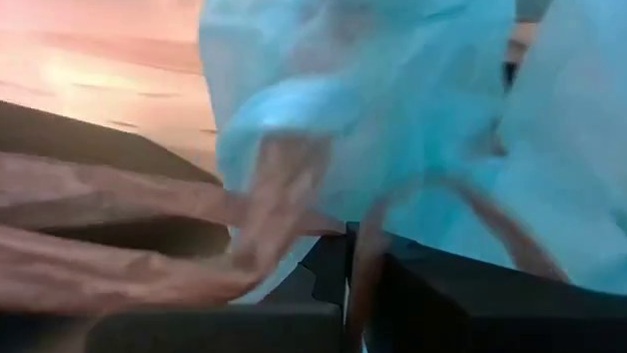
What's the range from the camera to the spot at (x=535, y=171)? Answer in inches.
7.5 in

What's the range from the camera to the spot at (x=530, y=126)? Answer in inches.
7.6 in

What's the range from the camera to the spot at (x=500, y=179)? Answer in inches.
7.8 in

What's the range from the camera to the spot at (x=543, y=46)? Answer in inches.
7.2 in

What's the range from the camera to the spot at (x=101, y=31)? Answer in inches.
10.7 in

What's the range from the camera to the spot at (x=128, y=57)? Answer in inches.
10.6 in

